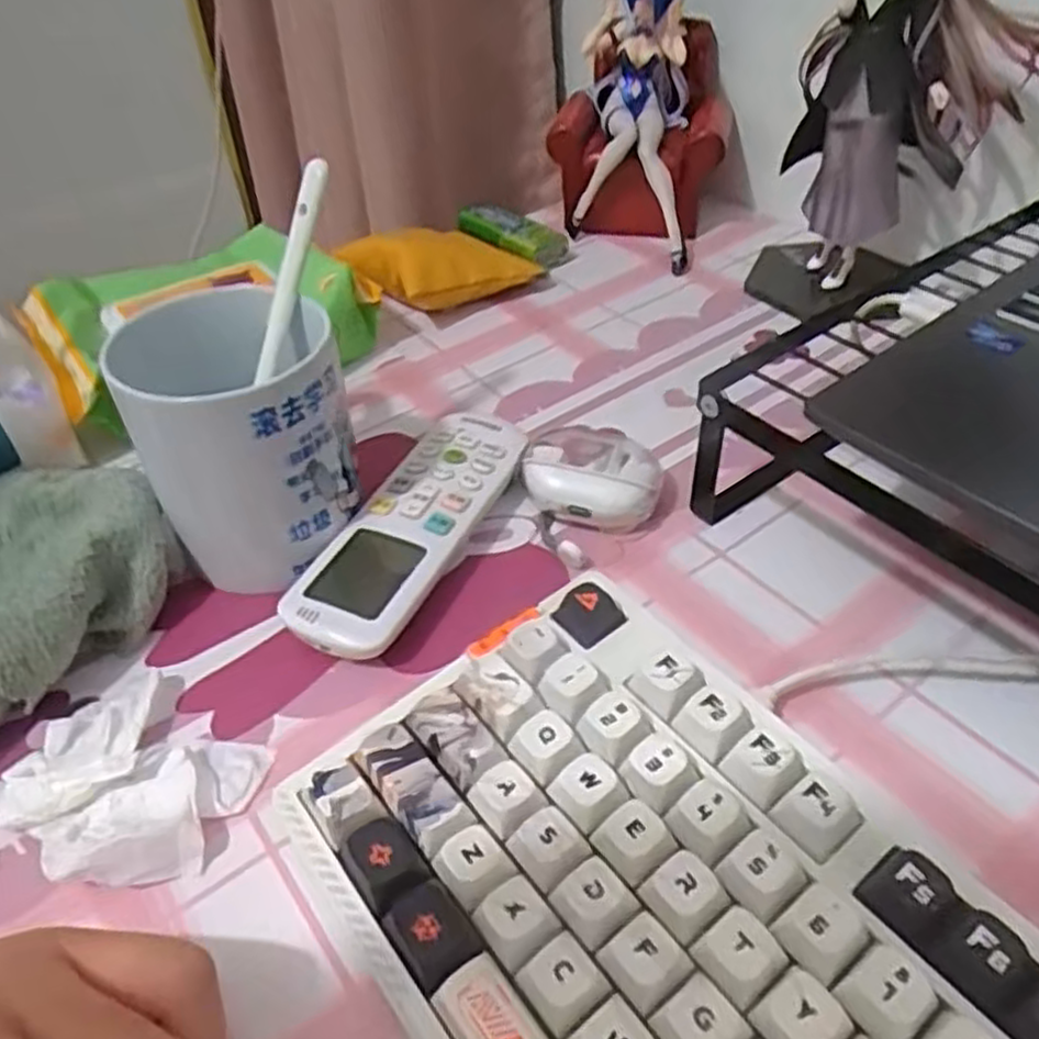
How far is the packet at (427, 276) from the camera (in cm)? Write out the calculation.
Edge pixels: (350, 269), (544, 269)
Real span parallel to the image plane ≈ 11.5 cm
Span in pixels = 544 - 350 = 194 px
Focal length ≈ 820 px
Depth = focal length * real span / span in pixels = 820 * 11.5 / 194 = 48.6 cm
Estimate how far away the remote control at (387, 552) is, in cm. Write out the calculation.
Edge pixels: (509, 423), (313, 647)
Real span parallel to the image plane ≈ 12.6 cm
Span in pixels = sqrt((509 - 313)^2 + (647 - 423)^2) = 298 px
Depth = focal length * real span / span in pixels = 820 * 12.6 / 298 = 34.7 cm
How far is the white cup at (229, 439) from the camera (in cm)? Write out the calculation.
Edge pixels: (165, 301), (289, 587)
Real span parallel to the image plane ≈ 12.4 cm
Span in pixels = sqrt((289 - 165)^2 + (587 - 301)^2) = 312 px
Depth = focal length * real span / span in pixels = 820 * 12.4 / 312 = 32.6 cm
